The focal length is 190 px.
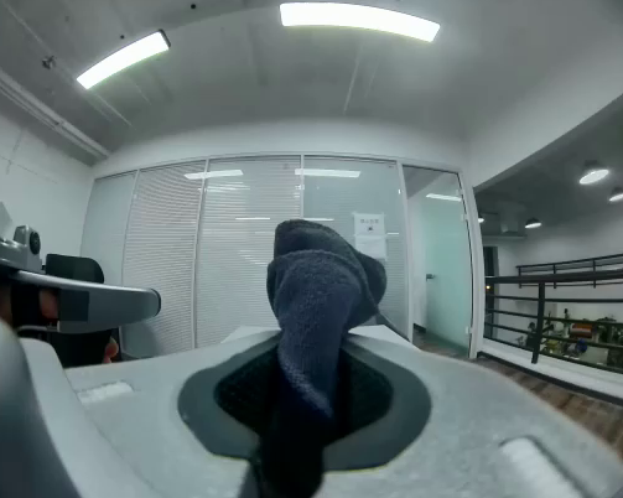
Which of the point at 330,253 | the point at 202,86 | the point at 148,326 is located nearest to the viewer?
the point at 330,253

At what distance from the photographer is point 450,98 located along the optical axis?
6.845 feet

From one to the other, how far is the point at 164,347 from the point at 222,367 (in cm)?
250.4

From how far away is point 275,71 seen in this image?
76.87 inches

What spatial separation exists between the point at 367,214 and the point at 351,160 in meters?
0.675

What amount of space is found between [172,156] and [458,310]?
4.344 meters

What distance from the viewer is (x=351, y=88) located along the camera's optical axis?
1.694 metres

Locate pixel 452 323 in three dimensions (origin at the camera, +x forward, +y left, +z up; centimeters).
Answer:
(226.4, -201.9, -108.5)

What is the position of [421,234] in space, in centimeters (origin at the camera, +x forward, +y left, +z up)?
(279.2, -177.3, 21.6)

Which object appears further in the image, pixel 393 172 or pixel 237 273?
pixel 393 172

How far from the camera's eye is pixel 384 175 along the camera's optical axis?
204.1cm

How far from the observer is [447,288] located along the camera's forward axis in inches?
95.69

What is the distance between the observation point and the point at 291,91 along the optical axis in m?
2.101

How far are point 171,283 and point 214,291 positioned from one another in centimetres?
54.3

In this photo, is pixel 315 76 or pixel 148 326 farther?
pixel 315 76

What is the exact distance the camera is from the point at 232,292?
1.768m

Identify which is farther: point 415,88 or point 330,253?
point 415,88

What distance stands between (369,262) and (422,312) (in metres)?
3.478

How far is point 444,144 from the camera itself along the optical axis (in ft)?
7.134

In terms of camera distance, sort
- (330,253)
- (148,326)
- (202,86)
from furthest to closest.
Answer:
(202,86)
(148,326)
(330,253)

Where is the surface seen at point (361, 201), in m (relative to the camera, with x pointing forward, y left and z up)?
(1.968, -0.540, 0.514)

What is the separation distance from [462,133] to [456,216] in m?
1.404

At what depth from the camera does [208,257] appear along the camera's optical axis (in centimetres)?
179.6
